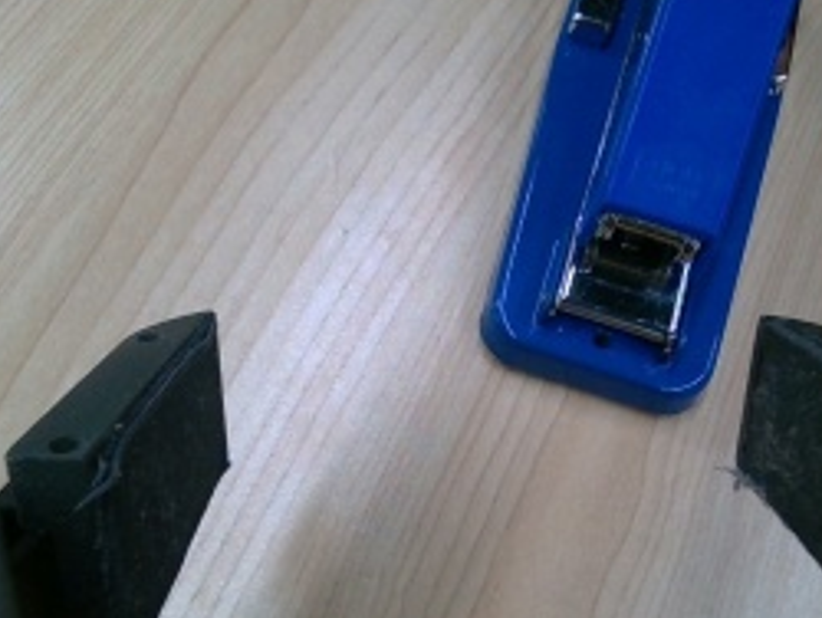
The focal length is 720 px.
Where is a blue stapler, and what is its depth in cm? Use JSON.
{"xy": [659, 133], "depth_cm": 13.0}
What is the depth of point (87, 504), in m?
0.068
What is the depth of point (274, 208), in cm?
16.8
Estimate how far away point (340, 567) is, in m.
0.139
